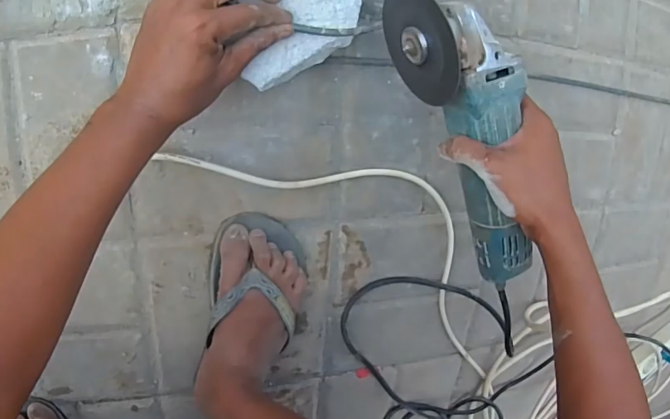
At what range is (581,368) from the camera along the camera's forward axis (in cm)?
35.3

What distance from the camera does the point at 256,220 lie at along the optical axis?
0.51 meters

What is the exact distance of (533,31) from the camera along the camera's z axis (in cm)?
55.6

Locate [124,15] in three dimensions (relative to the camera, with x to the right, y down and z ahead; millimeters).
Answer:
(-188, -182, 416)

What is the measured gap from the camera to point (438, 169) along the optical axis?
57.9 cm

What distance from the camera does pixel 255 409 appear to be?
0.44 m

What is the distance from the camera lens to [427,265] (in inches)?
23.98

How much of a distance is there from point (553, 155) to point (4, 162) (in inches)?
19.50

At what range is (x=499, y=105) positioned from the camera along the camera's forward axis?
0.38m

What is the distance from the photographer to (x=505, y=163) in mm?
373

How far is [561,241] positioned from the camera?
369mm

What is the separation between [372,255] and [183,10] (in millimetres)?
353

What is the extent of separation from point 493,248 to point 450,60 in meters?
0.18

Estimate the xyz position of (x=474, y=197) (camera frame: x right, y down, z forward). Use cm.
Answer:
(11.8, -1.1, 42.4)

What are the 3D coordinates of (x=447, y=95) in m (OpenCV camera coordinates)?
(0.084, -0.085, 0.368)

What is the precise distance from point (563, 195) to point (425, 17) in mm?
173
